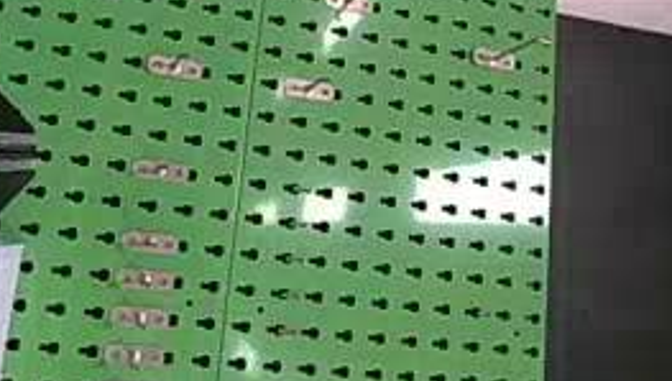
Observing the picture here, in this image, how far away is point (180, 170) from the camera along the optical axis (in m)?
0.751

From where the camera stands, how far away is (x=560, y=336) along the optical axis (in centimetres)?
99.7

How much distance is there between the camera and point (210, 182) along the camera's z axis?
76.4cm

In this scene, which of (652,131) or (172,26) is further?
(652,131)

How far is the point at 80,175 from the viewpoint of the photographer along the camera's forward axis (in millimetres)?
707

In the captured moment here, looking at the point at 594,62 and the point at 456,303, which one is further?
the point at 594,62

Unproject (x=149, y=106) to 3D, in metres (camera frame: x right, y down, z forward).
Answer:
(-0.263, -0.119, 0.743)

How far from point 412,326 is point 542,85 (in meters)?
0.445

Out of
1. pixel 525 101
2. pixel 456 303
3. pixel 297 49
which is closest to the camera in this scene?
pixel 297 49

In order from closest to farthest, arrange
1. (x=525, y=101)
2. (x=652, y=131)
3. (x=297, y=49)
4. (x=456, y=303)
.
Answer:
(x=297, y=49) < (x=456, y=303) < (x=525, y=101) < (x=652, y=131)

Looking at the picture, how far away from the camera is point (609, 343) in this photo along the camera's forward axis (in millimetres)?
1027

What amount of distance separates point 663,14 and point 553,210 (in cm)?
51.4

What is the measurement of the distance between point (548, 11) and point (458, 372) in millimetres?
603

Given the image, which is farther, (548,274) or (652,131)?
(652,131)

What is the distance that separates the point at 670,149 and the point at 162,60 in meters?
0.917

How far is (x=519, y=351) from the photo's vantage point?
899 millimetres

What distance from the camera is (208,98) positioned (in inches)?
30.31

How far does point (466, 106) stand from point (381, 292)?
0.320m

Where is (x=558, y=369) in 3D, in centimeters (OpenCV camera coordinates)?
(35.9, 29.2, 99.2)

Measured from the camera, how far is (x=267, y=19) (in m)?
0.805

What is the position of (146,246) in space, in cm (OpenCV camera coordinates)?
(-25.9, 7.7, 73.1)

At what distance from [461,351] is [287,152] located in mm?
391

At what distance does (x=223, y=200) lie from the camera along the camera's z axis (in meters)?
0.768
